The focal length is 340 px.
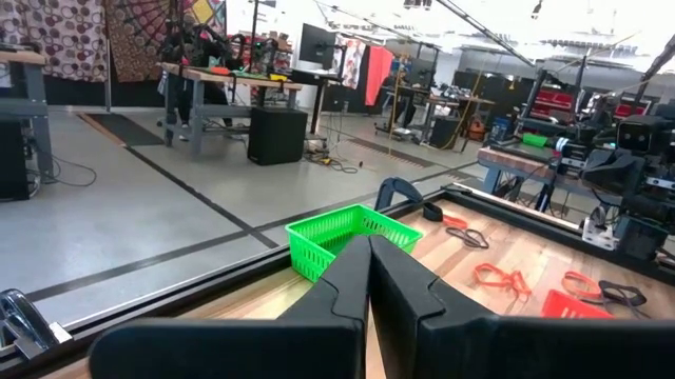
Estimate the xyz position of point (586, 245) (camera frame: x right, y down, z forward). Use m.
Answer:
(0.470, 0.102, 0.643)

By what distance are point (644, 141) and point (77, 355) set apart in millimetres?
710

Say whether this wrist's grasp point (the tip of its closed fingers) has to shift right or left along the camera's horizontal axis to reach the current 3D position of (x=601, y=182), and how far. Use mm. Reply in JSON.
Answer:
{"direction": "right", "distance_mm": 367}

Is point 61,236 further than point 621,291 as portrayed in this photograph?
Yes

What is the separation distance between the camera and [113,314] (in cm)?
28.5

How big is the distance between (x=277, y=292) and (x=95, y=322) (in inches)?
6.44

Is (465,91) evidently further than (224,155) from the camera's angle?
Yes

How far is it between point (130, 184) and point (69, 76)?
7.737 feet

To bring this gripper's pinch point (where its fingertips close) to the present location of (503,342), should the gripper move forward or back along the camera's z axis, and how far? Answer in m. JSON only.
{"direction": "back", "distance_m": 0.074}

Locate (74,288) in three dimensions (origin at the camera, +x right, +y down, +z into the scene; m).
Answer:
(-1.189, 0.434, 1.514)

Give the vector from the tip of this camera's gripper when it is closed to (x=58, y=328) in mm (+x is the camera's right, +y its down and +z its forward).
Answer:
(-217, 82, 140)

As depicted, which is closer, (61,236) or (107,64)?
(61,236)

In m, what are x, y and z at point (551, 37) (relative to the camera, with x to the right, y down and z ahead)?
(2.556, -1.878, 4.089)

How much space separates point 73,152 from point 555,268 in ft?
12.264

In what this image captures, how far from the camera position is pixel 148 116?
4.644 metres

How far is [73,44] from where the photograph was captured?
12.579ft

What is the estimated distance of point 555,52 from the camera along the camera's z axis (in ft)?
14.260

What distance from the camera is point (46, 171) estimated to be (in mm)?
2518

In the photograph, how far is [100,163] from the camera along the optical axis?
2.903 metres

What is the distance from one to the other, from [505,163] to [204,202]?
2050 millimetres

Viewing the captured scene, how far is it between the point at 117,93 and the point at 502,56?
204.09 inches

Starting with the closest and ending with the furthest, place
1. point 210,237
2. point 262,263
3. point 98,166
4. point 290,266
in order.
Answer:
1. point 262,263
2. point 290,266
3. point 210,237
4. point 98,166

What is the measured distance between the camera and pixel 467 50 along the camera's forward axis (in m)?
4.826

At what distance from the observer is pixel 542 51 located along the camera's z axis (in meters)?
4.403

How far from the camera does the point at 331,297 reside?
0.214ft

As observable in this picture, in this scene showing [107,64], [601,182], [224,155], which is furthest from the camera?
[107,64]

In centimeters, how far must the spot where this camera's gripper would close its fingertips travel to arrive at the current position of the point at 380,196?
64.1
